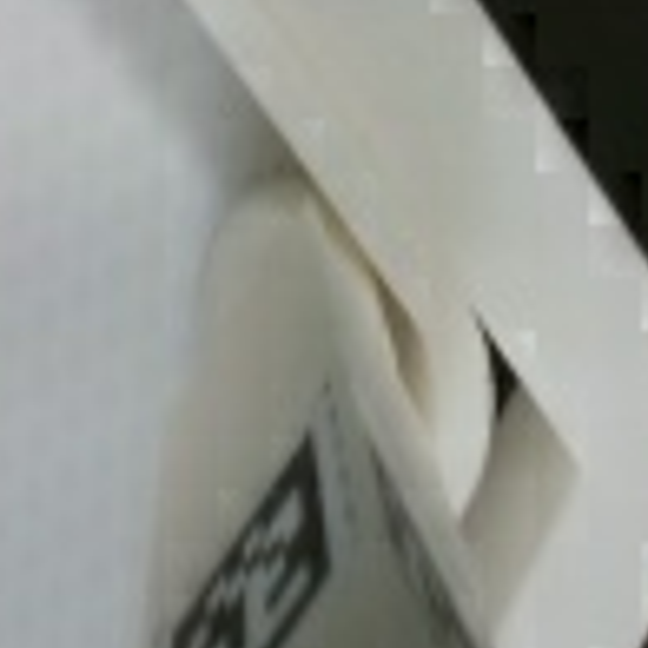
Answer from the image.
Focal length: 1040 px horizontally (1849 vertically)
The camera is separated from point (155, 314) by 7.5 in.
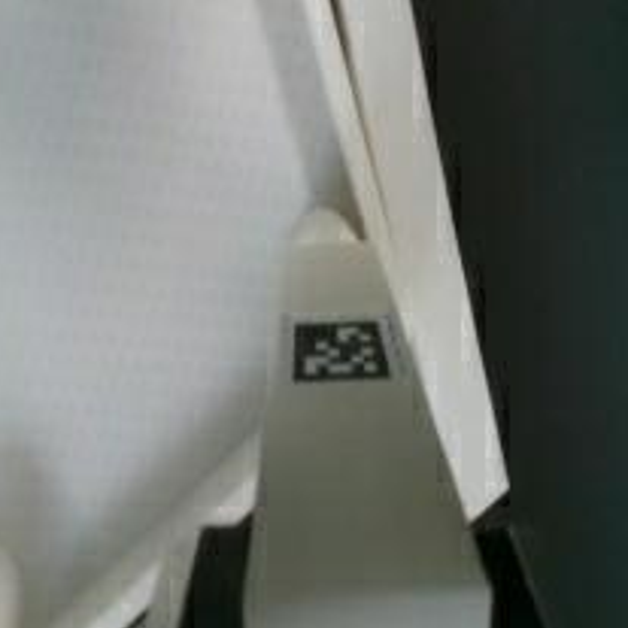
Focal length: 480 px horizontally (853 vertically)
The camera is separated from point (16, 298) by 7.5 in.
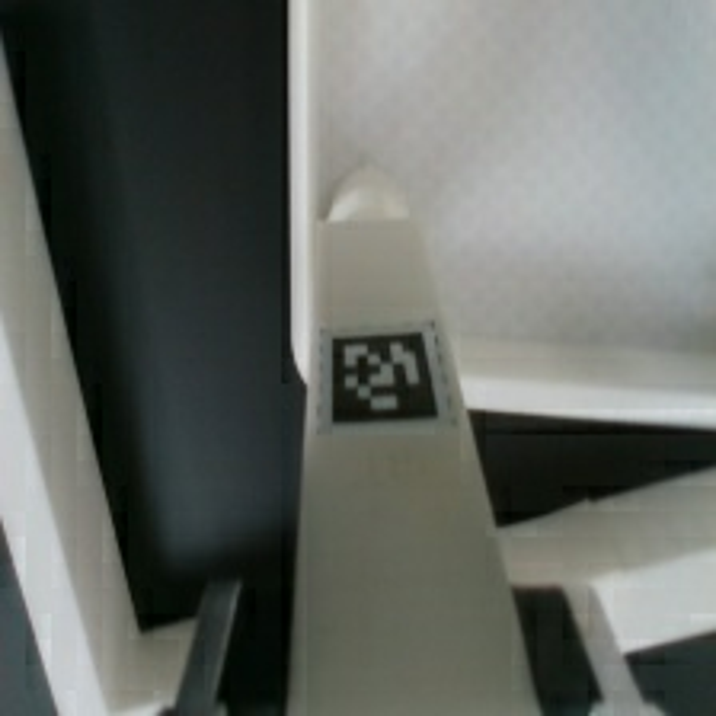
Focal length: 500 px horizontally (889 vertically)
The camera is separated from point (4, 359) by 7.2 in.
